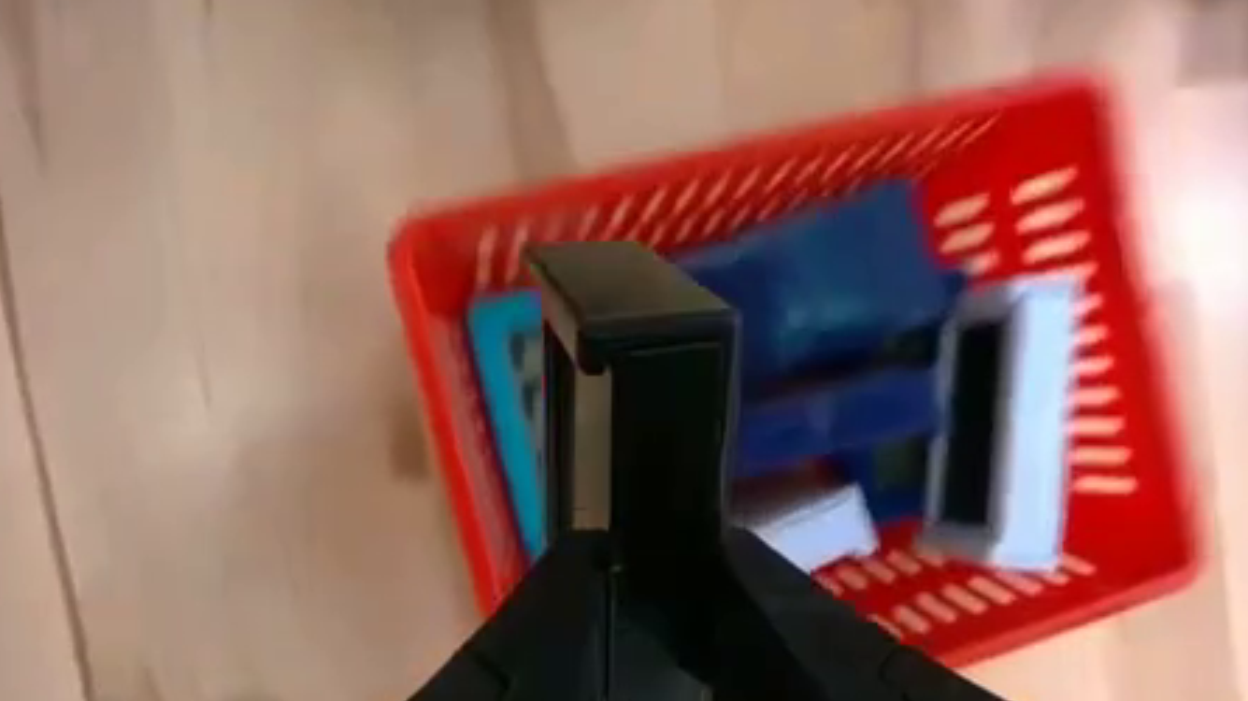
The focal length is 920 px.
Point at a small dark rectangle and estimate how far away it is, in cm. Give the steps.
Location: (974, 393)
Endpoints: (962, 521), (983, 323)
Apparent span = sqrt((983 - 962)^2 + (521 - 323)^2) = 199 px
True span: about 4.4 cm
Distance = focal length * true span / apparent span = 920 * 4.4 / 199 = 20.3 cm
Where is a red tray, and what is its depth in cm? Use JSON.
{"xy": [1008, 152], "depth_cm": 20.3}
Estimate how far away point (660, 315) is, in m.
0.093
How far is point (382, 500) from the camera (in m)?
0.223
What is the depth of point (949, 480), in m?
0.206
